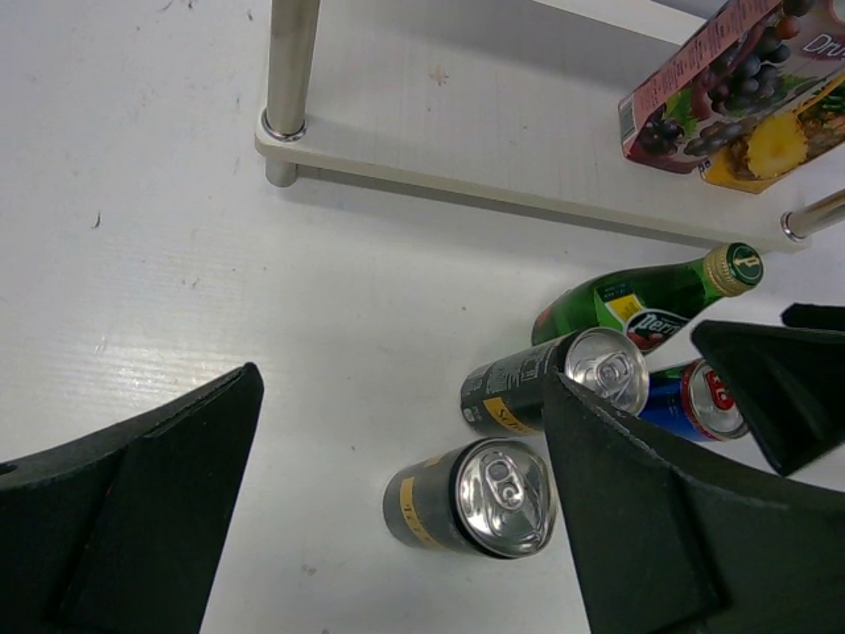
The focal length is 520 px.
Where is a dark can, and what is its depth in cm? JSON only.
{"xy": [479, 498], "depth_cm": 24.2}
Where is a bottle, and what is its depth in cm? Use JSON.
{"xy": [650, 303], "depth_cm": 32.3}
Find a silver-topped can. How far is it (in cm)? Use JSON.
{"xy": [691, 403], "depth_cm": 30.9}
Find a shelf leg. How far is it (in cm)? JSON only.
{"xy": [285, 40], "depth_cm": 27.3}
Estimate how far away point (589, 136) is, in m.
0.430
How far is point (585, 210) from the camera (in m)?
0.418
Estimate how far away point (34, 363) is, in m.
0.330
